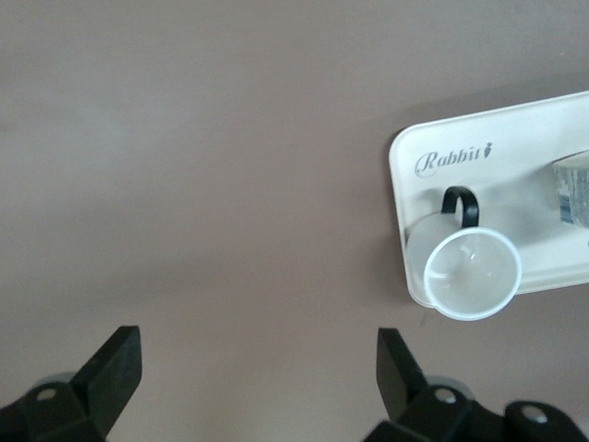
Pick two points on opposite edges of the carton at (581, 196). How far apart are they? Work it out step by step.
Real size ~ 8.0 cm
Opposite edges: (581, 152), (581, 226)
Apparent size = 226 - 152 = 74 px
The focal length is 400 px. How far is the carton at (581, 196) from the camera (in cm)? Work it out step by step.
Distance from the camera = focal length * real size / apparent size = 400 * 8.0 / 74 = 43.2 cm
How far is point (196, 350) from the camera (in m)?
0.518
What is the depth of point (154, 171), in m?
0.469
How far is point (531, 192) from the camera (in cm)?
45.7
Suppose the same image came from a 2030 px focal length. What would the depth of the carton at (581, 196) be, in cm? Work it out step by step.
Distance from the camera = focal length * real size / apparent size = 2030 * 8.0 / 74 = 219.5 cm
